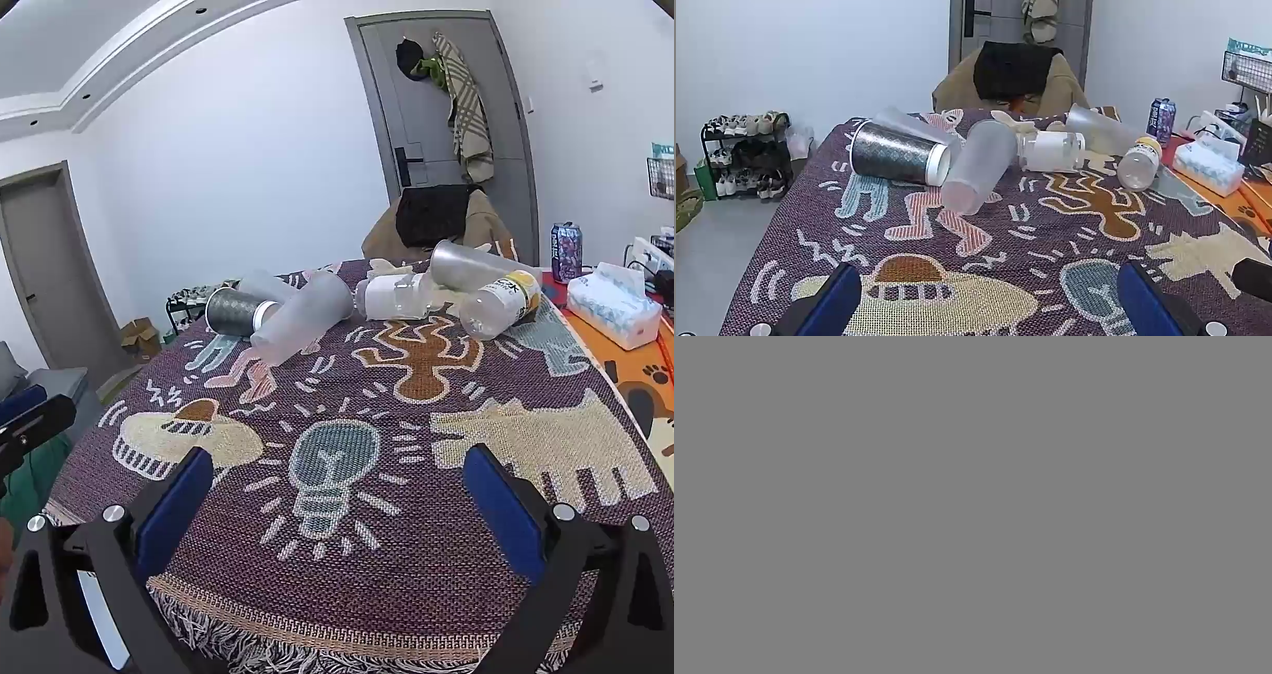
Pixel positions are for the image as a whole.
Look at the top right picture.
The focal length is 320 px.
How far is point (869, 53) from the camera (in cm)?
167.7
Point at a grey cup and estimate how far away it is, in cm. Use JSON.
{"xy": [1101, 130], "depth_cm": 60.2}
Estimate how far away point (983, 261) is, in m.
0.329
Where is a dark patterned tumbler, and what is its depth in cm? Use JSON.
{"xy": [897, 156], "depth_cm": 43.9}
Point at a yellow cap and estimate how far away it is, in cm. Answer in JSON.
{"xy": [1148, 142], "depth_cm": 51.6}
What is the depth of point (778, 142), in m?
1.610
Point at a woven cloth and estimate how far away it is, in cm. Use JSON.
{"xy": [1014, 246], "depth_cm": 35.4}
